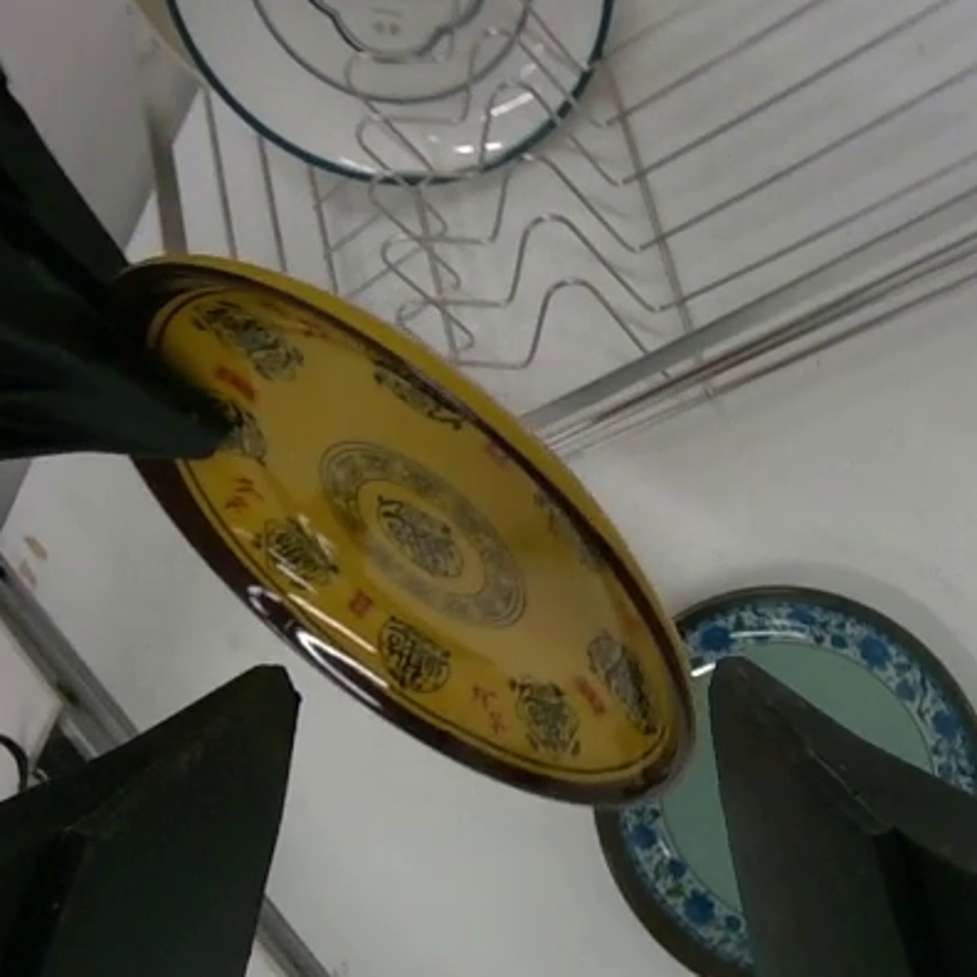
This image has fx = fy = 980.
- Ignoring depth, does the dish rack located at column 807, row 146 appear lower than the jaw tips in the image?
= No.
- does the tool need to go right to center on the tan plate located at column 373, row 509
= No.
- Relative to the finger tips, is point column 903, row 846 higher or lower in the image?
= Lower.
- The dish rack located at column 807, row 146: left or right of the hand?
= right
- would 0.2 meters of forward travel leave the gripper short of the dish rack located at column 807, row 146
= Yes.
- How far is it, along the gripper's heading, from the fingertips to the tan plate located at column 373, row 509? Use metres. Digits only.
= 0.069
